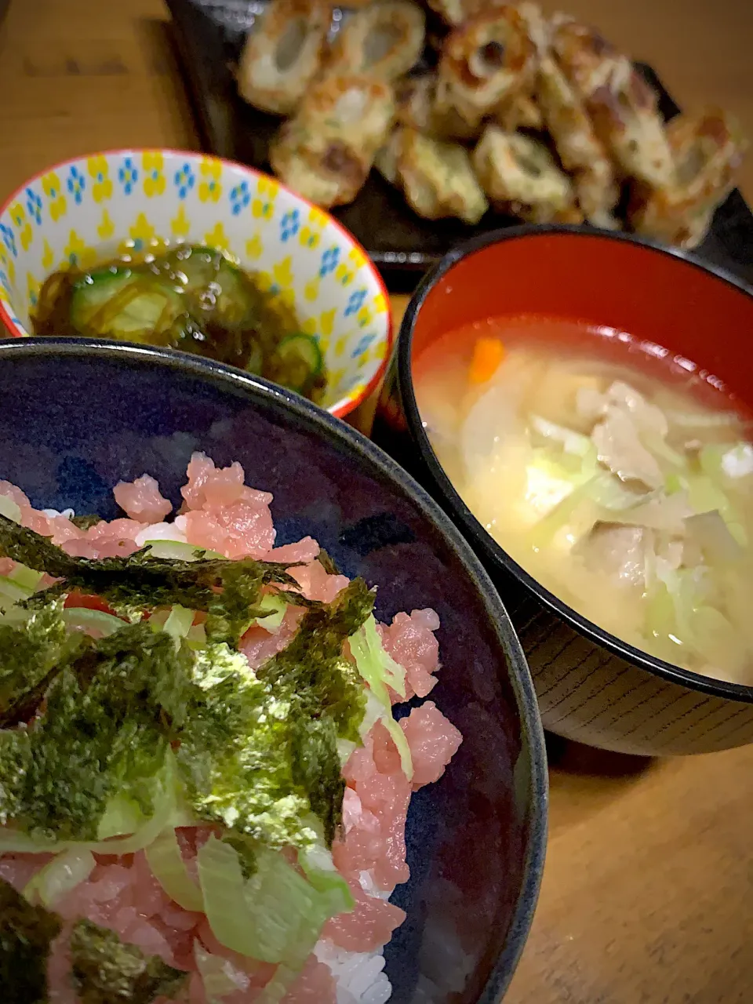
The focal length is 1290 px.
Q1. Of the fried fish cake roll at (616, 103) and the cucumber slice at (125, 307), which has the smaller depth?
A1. cucumber slice

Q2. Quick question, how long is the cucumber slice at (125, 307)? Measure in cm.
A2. 2.8

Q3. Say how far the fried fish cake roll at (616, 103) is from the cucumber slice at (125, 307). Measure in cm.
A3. 17.5

